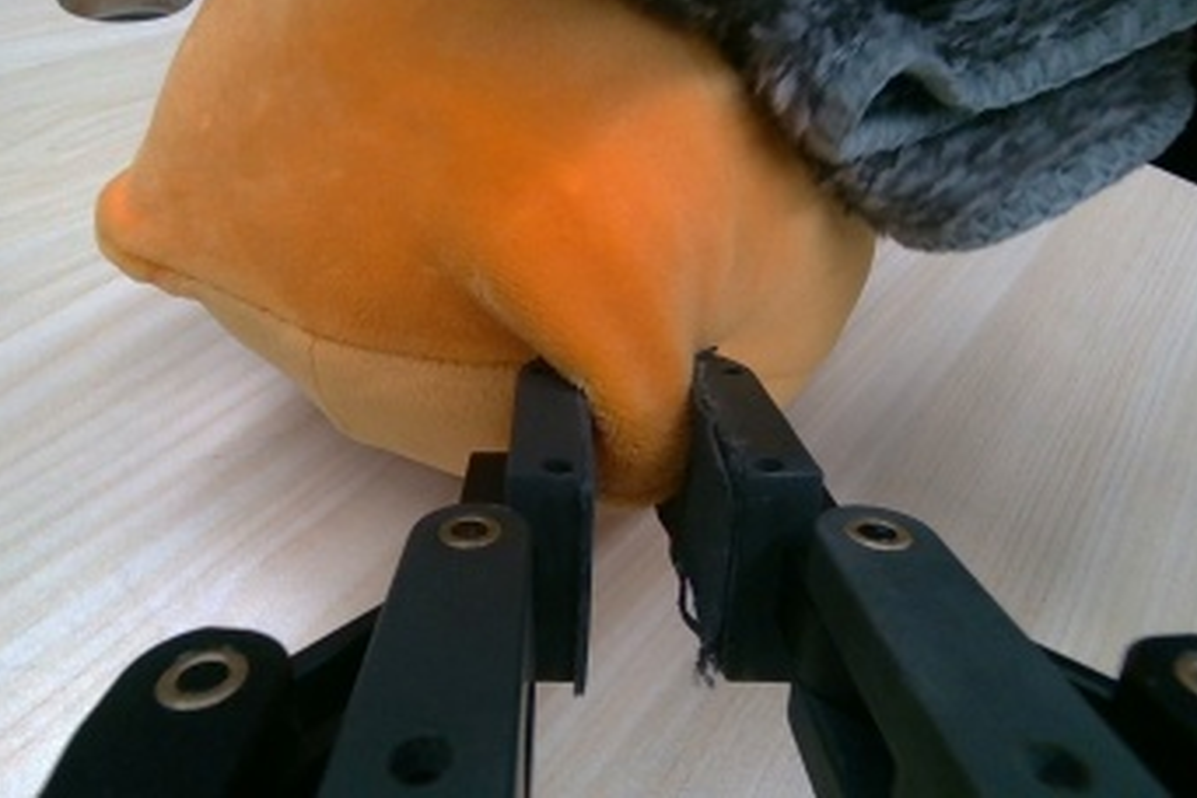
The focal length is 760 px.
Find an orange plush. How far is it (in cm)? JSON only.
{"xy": [463, 180], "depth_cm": 10.1}
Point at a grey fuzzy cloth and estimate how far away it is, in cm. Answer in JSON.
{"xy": [974, 89], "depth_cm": 9.6}
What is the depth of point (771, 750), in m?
0.14
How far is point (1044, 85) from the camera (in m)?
0.10
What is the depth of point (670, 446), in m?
0.10
